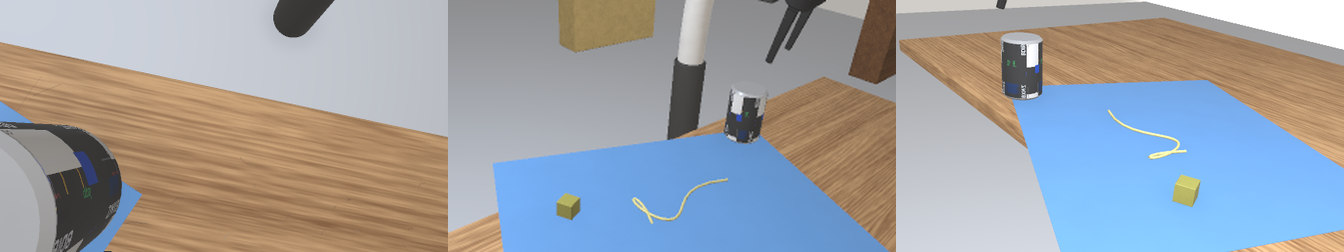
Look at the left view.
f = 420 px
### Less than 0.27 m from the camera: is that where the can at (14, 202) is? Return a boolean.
true

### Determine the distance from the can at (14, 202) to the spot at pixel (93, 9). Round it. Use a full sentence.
The estimated distance from the spot at pixel (93, 9) to the can at (14, 202) is 87 cm.

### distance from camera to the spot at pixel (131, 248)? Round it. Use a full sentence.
Seen from the camera, the spot at pixel (131, 248) lies at a depth of 26 cm.

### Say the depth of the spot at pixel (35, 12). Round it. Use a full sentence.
Looking through the camera, the spot at pixel (35, 12) is about 94 cm away.

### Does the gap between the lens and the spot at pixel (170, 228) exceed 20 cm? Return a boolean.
true

